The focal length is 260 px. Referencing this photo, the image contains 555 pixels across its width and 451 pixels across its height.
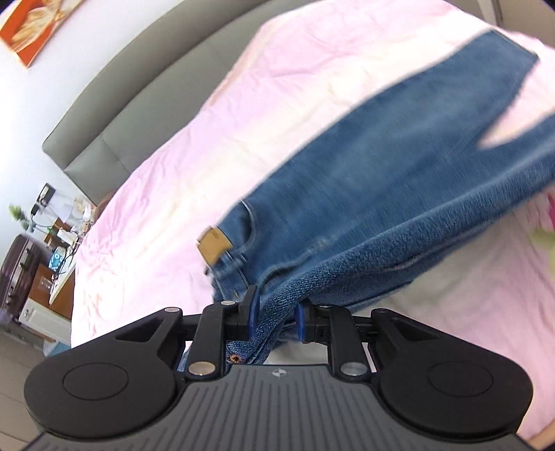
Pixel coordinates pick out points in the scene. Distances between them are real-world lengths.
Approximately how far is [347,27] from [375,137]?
53.1 centimetres

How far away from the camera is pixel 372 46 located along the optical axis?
1.732 ft

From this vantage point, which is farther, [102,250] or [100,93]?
[100,93]

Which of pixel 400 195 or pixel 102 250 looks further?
pixel 102 250

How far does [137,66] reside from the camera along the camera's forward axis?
778 mm

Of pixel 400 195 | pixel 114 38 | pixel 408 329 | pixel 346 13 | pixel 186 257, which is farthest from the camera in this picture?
pixel 114 38

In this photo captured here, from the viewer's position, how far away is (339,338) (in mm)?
77

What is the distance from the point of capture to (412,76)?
39.7cm

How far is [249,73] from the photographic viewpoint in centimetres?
73.2

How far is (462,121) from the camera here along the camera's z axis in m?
0.29

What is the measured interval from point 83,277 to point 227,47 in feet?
3.14

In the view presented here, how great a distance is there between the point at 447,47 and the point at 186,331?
72.1 centimetres

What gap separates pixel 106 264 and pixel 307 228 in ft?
1.89

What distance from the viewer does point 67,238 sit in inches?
45.73

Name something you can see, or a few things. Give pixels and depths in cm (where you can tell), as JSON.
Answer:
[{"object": "jeans", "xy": [398, 173], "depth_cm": 31.3}, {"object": "copper rivet", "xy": [235, 358]}]

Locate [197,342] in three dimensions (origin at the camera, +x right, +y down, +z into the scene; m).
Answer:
(-0.026, 0.035, 0.073)

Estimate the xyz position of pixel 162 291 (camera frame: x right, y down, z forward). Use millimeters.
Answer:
(-202, 106, 410)

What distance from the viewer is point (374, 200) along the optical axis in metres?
0.31
